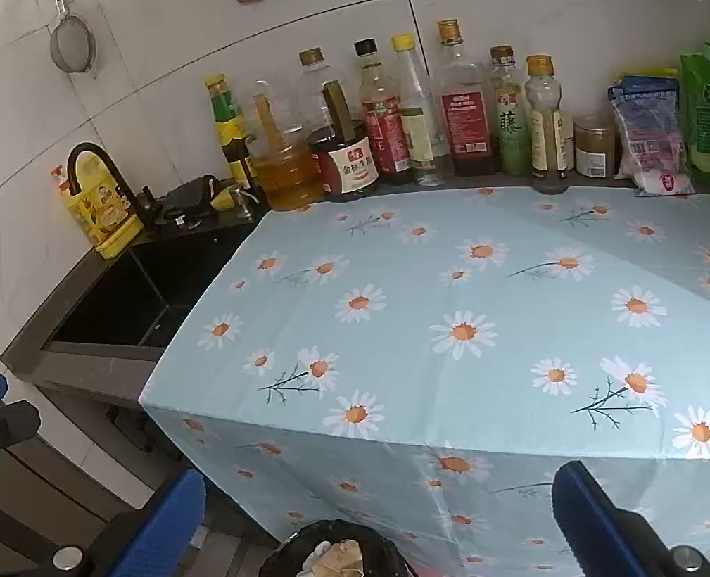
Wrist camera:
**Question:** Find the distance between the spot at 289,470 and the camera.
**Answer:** Close to 476 millimeters.

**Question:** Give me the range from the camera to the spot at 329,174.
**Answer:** About 685 millimeters from the camera.

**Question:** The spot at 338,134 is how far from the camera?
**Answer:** Estimated at 647 millimeters.

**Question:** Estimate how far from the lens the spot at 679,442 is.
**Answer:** It's roughly 251 millimeters from the lens.

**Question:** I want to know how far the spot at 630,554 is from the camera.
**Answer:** It's roughly 60 millimeters from the lens.

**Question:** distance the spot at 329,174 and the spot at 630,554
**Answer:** That's roughly 675 millimeters.

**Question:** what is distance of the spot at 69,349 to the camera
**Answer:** The spot at 69,349 sits about 651 millimeters away.

